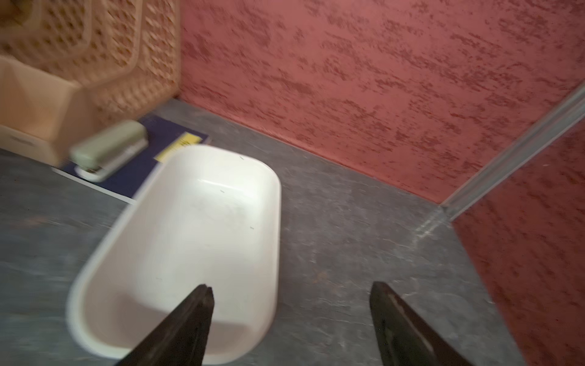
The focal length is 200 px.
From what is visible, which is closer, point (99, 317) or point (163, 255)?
point (99, 317)

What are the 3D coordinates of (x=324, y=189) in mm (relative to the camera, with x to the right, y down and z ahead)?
(79, 17, 461)

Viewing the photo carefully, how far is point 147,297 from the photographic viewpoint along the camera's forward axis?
0.723 ft

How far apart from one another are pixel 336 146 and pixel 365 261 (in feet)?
0.969

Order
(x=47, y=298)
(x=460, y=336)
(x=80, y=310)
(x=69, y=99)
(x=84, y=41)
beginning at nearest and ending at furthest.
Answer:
(x=80, y=310)
(x=47, y=298)
(x=69, y=99)
(x=460, y=336)
(x=84, y=41)

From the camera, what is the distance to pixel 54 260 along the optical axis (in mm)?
221

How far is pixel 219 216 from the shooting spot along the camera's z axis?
1.053ft

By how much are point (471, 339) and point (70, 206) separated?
23.82 inches

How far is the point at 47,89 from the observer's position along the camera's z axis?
284mm

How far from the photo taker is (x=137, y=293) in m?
0.219

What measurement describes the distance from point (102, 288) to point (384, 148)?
1.884ft

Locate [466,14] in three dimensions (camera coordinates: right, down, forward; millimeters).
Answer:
(324, -284, 373)

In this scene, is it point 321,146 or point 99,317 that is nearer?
point 99,317

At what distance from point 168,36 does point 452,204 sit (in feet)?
2.739

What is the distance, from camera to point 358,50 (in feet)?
1.394

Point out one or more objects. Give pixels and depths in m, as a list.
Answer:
- storage box [189, 237]: 0.281 m

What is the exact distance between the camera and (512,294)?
1.385 feet

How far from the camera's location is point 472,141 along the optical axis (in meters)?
0.496
